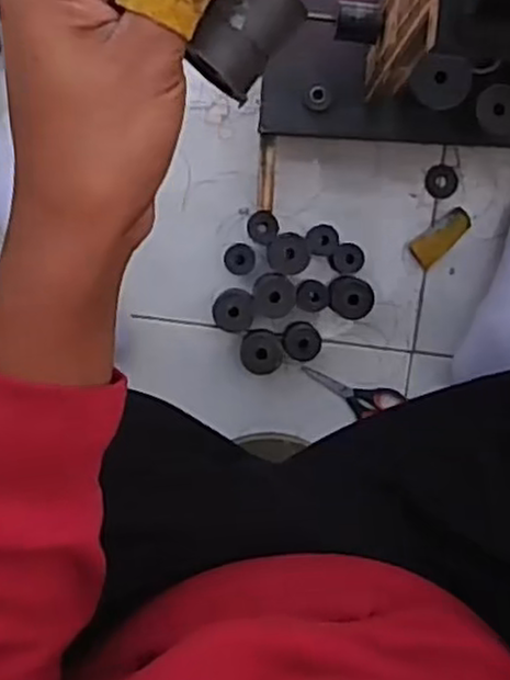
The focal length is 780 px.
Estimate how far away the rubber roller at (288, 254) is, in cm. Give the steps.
Edge pixels: (266, 254), (310, 254)
True span ≈ 4.5 cm
Span in the image = 310 − 266 = 44 px
Distance from the camera = focal length × true span ÷ span in the image = 780 × 4.5 ÷ 44 = 79.8 cm
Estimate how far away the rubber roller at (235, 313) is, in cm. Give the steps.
Edge pixels: (233, 288), (233, 333)
True span ≈ 4.7 cm
Span in the image = 333 − 288 = 45 px
Distance from the camera = focal length × true span ÷ span in the image = 780 × 4.7 ÷ 45 = 81.5 cm
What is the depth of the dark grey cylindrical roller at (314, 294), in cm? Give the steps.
Edge pixels: (312, 279), (312, 312)
True span ≈ 3.5 cm
Span in the image = 312 − 279 = 33 px
Distance from the camera = focal length × true span ÷ span in the image = 780 × 3.5 ÷ 33 = 82.7 cm
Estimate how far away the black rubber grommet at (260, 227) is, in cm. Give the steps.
Edge pixels: (262, 210), (262, 245)
True span ≈ 3.7 cm
Span in the image = 245 − 210 = 35 px
Distance from the camera = focal length × true span ÷ span in the image = 780 × 3.7 ÷ 35 = 82.5 cm
